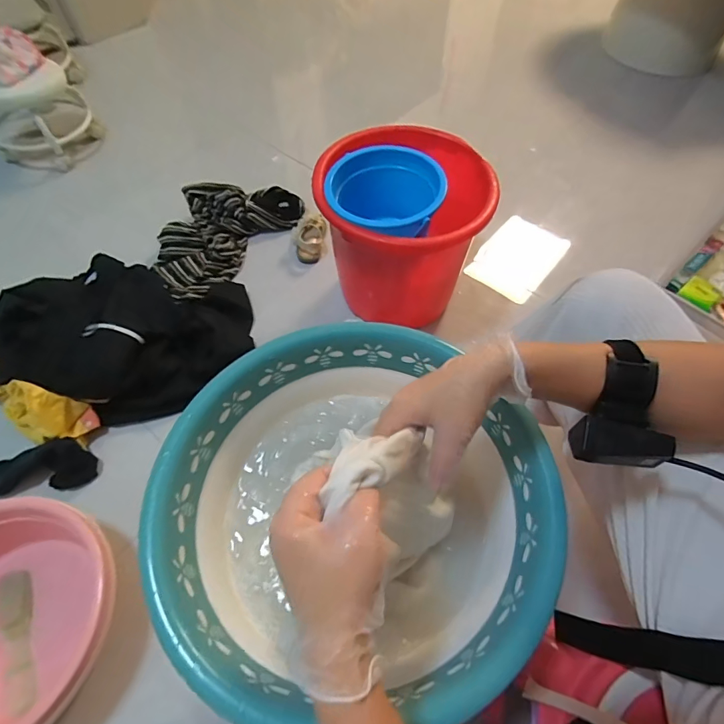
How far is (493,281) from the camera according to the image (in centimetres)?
226.8

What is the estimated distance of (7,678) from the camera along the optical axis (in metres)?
0.616

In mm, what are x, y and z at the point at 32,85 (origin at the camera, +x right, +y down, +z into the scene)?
(-884, -744, 1207)

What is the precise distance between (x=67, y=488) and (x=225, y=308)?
17.33 inches

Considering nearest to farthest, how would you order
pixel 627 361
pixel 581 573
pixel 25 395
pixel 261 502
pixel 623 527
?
pixel 627 361, pixel 623 527, pixel 261 502, pixel 581 573, pixel 25 395

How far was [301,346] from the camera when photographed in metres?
0.491

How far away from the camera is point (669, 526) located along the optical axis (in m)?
0.363

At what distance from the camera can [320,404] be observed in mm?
542

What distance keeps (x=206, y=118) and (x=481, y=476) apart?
58.45 inches

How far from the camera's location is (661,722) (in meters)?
0.374

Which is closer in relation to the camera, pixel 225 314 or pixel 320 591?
pixel 320 591

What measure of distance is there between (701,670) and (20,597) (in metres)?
0.863

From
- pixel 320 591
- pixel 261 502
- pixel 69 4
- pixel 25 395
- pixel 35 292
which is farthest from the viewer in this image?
pixel 69 4

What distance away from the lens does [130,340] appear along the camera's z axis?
85.0cm

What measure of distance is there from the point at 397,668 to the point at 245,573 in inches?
6.82

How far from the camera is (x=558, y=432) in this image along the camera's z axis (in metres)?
0.545

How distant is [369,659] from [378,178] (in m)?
0.780

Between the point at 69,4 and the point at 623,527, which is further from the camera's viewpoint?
the point at 69,4

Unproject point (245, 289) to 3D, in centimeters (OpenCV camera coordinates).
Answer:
(-26.8, -16.9, 101.0)

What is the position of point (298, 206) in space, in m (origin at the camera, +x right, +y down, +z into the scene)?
(-0.163, -0.405, 1.131)

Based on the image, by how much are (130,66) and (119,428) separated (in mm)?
1347

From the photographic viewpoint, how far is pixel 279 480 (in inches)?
19.42

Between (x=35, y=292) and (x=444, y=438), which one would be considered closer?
(x=444, y=438)
